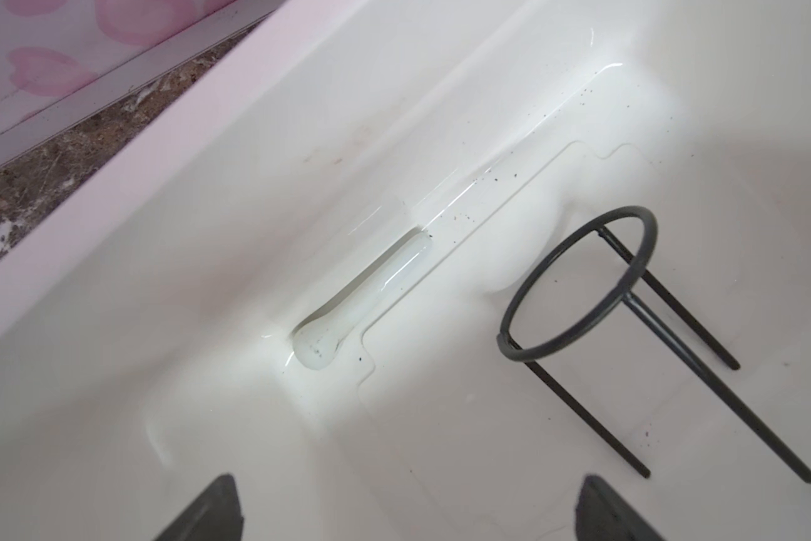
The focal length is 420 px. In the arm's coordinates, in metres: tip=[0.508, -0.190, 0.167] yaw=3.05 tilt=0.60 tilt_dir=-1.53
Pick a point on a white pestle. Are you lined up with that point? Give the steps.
White pestle: at (360, 301)
Going straight down, the gripper lands at: (424, 387)
Error right in the picture ~ -0.037 m
Error up in the picture ~ 0.046 m
Picture right, in the arm's axes = (cos(yaw), sin(yaw)) = (cos(3.05), sin(3.05)) = (-0.996, 0.091)
Picture up, in the arm's axes = (-sin(yaw), cos(yaw)) = (-0.091, -0.996)
Move = error right * picture right + error up * picture up = -0.037 * (-0.996, 0.091) + 0.046 * (-0.091, -0.996) = (0.033, -0.049) m
Goal = tip + move = (0.508, -0.190) + (0.033, -0.049) = (0.541, -0.239) m
Length of the move = sqrt(0.033**2 + (-0.049)**2) = 0.059 m
Lined up (within 0.02 m)? 0.059 >= 0.02, so no
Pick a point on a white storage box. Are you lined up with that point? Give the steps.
White storage box: at (14, 340)
Going straight down, the gripper lands at: (424, 387)
Error right in the picture ~ -0.086 m
Error up in the picture ~ 0.033 m
Picture right, in the arm's axes = (cos(yaw), sin(yaw)) = (cos(3.05), sin(3.05)) = (-0.996, 0.091)
Picture up, in the arm's axes = (-sin(yaw), cos(yaw)) = (-0.091, -0.996)
Move = error right * picture right + error up * picture up = -0.086 * (-0.996, 0.091) + 0.033 * (-0.091, -0.996) = (0.083, -0.041) m
Goal = tip + move = (0.508, -0.190) + (0.083, -0.041) = (0.591, -0.231) m
Length of the move = sqrt(0.083**2 + (-0.041)**2) = 0.093 m
Lined up (within 0.02 m)? 0.093 >= 0.02, so no
